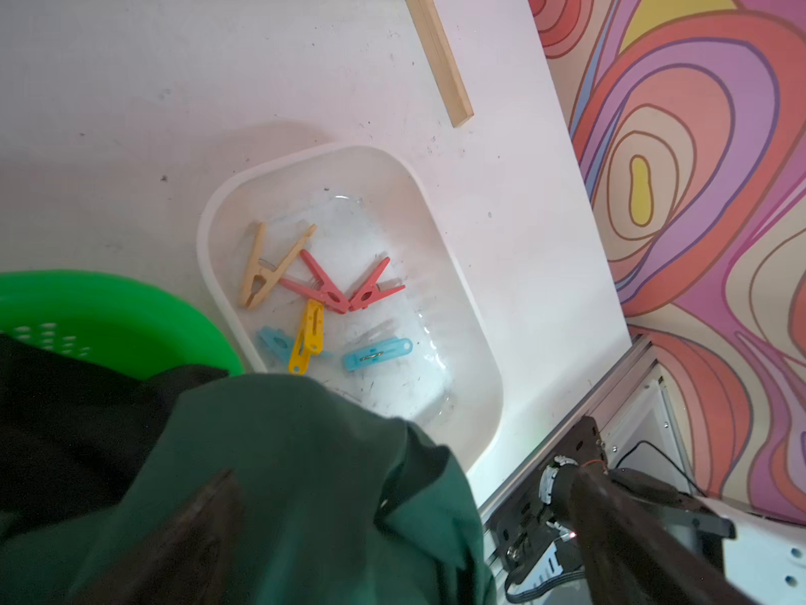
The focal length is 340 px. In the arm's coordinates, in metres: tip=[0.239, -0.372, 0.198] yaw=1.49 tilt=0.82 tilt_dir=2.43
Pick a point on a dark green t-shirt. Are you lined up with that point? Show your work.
Dark green t-shirt: at (282, 472)
Going straight down, the gripper lands at: (354, 460)
Gap right in the picture ≈ -0.024 m
Gap up in the picture ≈ -0.002 m
Picture right, in the arm's axes = (cos(yaw), sin(yaw)) = (cos(1.49), sin(1.49)) = (0.081, 0.997)
Picture up, in the arm's axes = (-sin(yaw), cos(yaw)) = (-0.997, 0.081)
Move = gap right × picture right + gap up × picture up = -0.024 × (0.081, 0.997) + (-0.002) × (-0.997, 0.081) = (0.000, -0.024) m
Goal = tip + move = (0.239, -0.372) + (0.000, -0.024) = (0.239, -0.396) m
Length of the move = √(0.000² + (-0.024)²) = 0.024 m
Lined up (within 0.02 m)? 0.024 ≥ 0.02, so no
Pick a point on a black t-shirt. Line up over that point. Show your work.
Black t-shirt: at (20, 419)
Going straight down, the gripper lands at: (354, 460)
Gap right in the picture ≈ -0.102 m
Gap up in the picture ≈ 0.014 m
Picture right, in the arm's axes = (cos(yaw), sin(yaw)) = (cos(1.49), sin(1.49)) = (0.081, 0.997)
Picture up, in the arm's axes = (-sin(yaw), cos(yaw)) = (-0.997, 0.081)
Move = gap right × picture right + gap up × picture up = -0.102 × (0.081, 0.997) + 0.014 × (-0.997, 0.081) = (-0.022, -0.101) m
Goal = tip + move = (0.239, -0.372) + (-0.022, -0.101) = (0.217, -0.473) m
Length of the move = √((-0.022)² + (-0.101)²) = 0.103 m
Lined up before the move (within 0.02 m)? 0.103 ≥ 0.02, so no
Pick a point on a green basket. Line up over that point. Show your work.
Green basket: at (72, 299)
Going straight down, the gripper lands at: (354, 460)
Gap right in the picture ≈ -0.094 m
Gap up in the picture ≈ 0.055 m
Picture right, in the arm's axes = (cos(yaw), sin(yaw)) = (cos(1.49), sin(1.49)) = (0.081, 0.997)
Picture up, in the arm's axes = (-sin(yaw), cos(yaw)) = (-0.997, 0.081)
Move = gap right × picture right + gap up × picture up = -0.094 × (0.081, 0.997) + 0.055 × (-0.997, 0.081) = (-0.062, -0.089) m
Goal = tip + move = (0.239, -0.372) + (-0.062, -0.089) = (0.177, -0.461) m
Length of the move = √((-0.062)² + (-0.089)²) = 0.108 m
Lined up before the move (within 0.02 m)? 0.108 ≥ 0.02, so no
